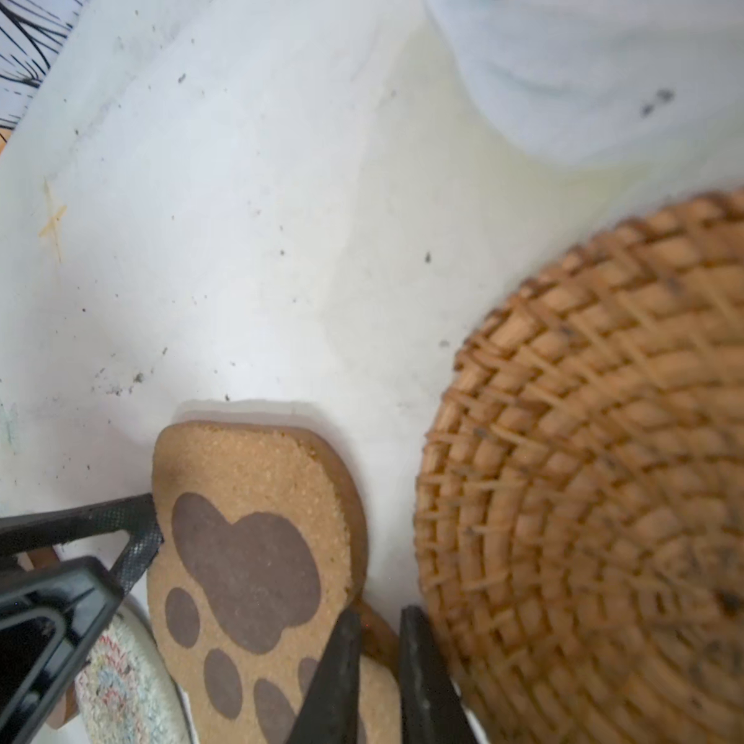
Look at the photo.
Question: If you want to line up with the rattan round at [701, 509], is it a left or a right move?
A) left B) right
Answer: B)

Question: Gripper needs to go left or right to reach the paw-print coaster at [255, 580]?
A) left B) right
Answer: A)

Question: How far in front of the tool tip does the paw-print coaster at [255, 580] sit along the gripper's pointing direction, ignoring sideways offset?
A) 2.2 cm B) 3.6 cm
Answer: A)

